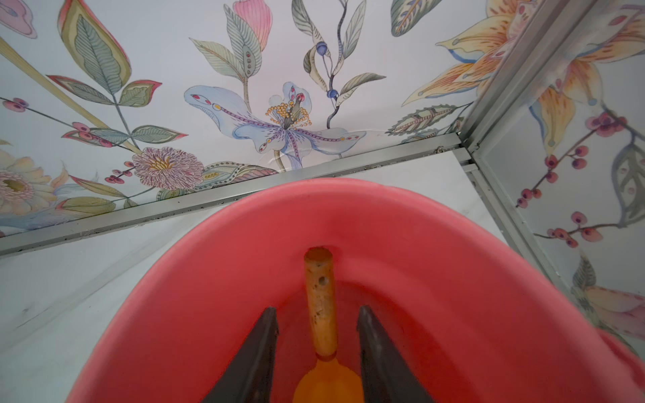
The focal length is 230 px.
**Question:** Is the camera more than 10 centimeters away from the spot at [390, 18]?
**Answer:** yes

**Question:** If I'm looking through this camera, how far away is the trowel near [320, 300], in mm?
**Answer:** 166 millimeters

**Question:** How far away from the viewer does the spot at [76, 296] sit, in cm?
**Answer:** 28.4 centimeters

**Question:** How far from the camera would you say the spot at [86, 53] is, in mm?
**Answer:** 198 millimeters

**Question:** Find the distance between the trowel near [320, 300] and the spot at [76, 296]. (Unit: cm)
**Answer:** 33.1 centimeters

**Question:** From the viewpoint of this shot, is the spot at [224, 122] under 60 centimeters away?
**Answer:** yes

